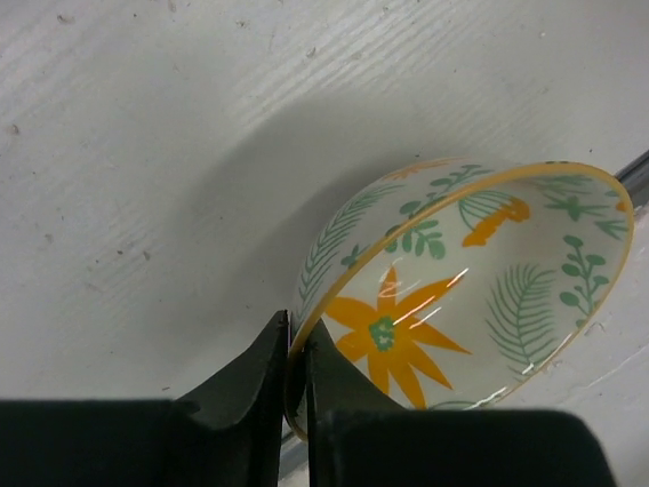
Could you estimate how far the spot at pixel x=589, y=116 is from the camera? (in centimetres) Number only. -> 18.0
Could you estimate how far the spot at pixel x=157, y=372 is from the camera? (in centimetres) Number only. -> 18.0
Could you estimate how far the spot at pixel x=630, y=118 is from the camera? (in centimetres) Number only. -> 18.6
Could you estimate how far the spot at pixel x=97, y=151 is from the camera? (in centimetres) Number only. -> 13.8
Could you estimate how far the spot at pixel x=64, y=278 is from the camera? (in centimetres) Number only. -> 15.3
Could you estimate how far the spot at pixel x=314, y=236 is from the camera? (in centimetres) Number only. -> 17.2
